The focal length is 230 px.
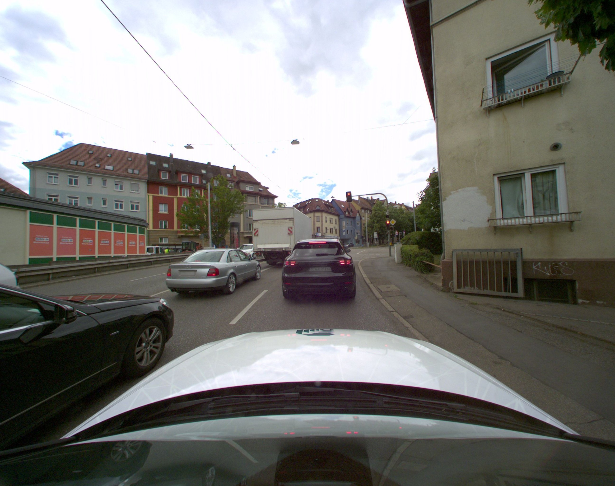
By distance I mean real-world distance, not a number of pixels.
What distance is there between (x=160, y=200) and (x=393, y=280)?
49.1 metres

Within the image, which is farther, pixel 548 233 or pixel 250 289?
pixel 250 289

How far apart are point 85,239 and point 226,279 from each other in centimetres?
1321

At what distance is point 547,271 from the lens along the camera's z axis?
16.8 ft

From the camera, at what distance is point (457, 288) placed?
5.99m

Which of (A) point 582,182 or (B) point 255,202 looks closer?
(A) point 582,182

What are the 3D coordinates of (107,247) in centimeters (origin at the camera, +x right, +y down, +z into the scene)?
(-1353, 39, 1525)

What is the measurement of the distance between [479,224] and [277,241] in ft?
32.4

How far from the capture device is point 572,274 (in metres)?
4.90

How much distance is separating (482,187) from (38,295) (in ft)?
26.0

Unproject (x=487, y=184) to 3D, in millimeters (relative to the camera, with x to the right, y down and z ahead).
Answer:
(4460, -1440, 5824)

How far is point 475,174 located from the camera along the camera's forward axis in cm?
598

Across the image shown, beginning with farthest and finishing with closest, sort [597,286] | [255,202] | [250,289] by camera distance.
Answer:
[255,202] > [250,289] > [597,286]

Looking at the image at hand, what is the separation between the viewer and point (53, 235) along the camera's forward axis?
39.3ft

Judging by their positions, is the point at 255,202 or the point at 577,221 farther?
the point at 255,202

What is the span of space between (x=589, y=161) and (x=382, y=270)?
22.3 ft

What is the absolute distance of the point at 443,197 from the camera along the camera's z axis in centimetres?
637

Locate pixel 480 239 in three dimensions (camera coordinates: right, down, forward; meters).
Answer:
(4.31, -0.07, 5.90)

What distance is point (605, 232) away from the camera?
4727 millimetres

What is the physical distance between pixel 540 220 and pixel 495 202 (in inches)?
36.9

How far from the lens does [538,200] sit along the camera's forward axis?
542 cm

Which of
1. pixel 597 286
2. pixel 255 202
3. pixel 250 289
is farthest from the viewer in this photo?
pixel 255 202

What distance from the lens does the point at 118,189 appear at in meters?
40.6
